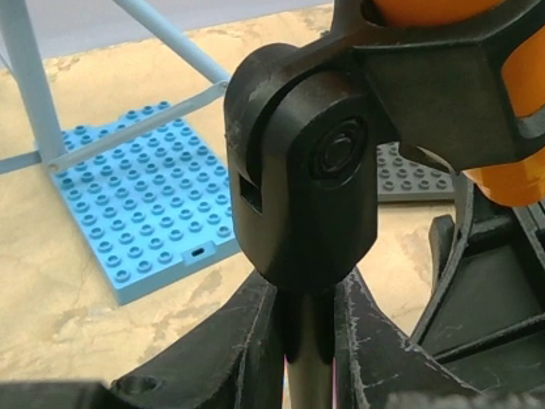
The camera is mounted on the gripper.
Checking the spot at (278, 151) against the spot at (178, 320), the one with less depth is the spot at (278, 151).
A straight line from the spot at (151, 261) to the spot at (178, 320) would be 4.6 centimeters long.
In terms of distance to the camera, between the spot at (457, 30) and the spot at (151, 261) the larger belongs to the spot at (151, 261).
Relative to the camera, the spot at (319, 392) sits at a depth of 12.2 centimeters.
